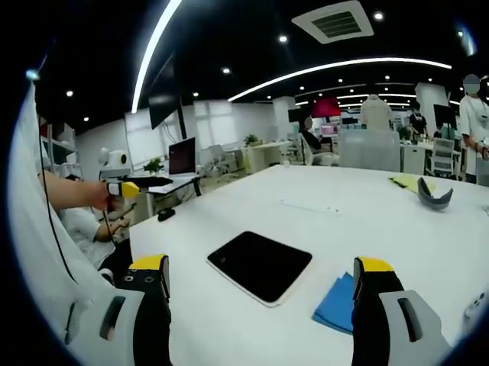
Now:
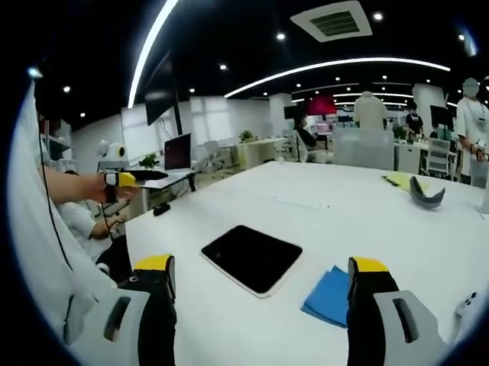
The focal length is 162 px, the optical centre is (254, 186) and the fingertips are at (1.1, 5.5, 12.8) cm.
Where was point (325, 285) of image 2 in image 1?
[335, 292]
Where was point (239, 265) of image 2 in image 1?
[247, 273]
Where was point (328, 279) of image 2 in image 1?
[339, 286]
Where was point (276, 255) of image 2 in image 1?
[285, 262]
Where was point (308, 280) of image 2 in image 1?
[317, 287]
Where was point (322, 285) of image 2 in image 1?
[333, 293]
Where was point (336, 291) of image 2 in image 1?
[345, 298]
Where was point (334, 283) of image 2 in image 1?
[344, 290]
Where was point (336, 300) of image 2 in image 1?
[347, 307]
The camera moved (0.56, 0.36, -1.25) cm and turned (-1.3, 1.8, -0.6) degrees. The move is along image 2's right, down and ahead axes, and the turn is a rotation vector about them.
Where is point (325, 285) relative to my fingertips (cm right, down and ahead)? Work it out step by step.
In image 1: (335, 292)
Lens distortion: too large to triangulate
Depth by eye ≈ 22.9 cm
Right of the camera ≈ 12.7 cm
Down from the camera ≈ 17.7 cm
Offset = (right, down, depth) - fingertips = (12.7, 17.7, 22.9) - (1.1, 5.5, 12.8) = (11.6, 12.2, 10.1) cm
Is that point where the fingertips would close? no
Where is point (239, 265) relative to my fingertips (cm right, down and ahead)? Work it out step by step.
In image 1: (247, 273)
Lens distortion: small
With the camera's turn undone = (247, 273) rotated by (1.3, -1.8, 0.6) degrees = (241, 268)
Shift in y = 268 - 265 = 3 px, too small to triangulate
Depth by eye ≈ 33.4 cm
Right of the camera ≈ -3.3 cm
Down from the camera ≈ 17.9 cm
Offset = (right, down, depth) - fingertips = (-3.3, 17.9, 33.4) - (1.1, 5.5, 12.8) = (-4.4, 12.4, 20.6) cm
Is that point where the fingertips would close? no
